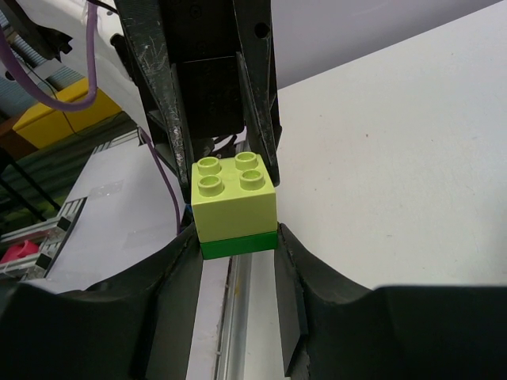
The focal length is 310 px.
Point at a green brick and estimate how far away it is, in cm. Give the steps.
Pixel: (263, 241)
Edges: (202, 252), (276, 239)
Size in the image = sqrt((276 - 202)**2 + (252 - 239)**2) = 75 px
Physical size ~ 3.1 cm
Distance from the camera = focal length * physical size / size in the image = 310 * 3.1 / 75 = 12.8 cm
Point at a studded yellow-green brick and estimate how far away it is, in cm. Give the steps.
Pixel: (233, 190)
Edges: (191, 202), (274, 189)
Size in the image = sqrt((274 - 191)**2 + (202 - 189)**2) = 84 px
Physical size ~ 3.1 cm
Distance from the camera = focal length * physical size / size in the image = 310 * 3.1 / 84 = 11.4 cm
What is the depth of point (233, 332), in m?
0.42
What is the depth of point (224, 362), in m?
0.40
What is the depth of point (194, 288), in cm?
11.8
